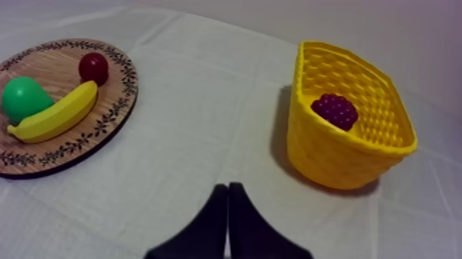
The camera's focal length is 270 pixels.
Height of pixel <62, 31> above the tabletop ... 0.0 inches
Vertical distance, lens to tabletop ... 10.3 inches
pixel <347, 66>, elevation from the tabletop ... 3.2 inches
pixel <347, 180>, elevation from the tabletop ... 1.4 inches
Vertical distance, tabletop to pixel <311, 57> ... 3.1 inches
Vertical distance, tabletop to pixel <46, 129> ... 0.9 inches
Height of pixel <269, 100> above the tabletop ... 0.0 inches
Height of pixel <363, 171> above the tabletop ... 2.2 inches
